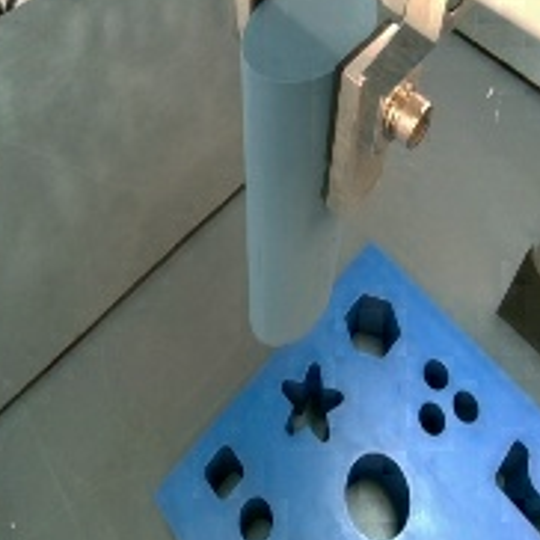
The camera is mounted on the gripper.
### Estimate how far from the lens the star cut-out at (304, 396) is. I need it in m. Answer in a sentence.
The distance between the lens and the star cut-out at (304, 396) is 0.371 m.

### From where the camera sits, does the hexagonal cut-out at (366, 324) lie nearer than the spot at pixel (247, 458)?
Nope

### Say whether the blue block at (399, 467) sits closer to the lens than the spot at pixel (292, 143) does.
Nope

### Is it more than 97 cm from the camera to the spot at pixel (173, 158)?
Nope

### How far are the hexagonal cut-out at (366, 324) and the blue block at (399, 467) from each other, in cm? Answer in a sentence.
The blue block at (399, 467) lies at a distance from the hexagonal cut-out at (366, 324) of about 10.4 cm.

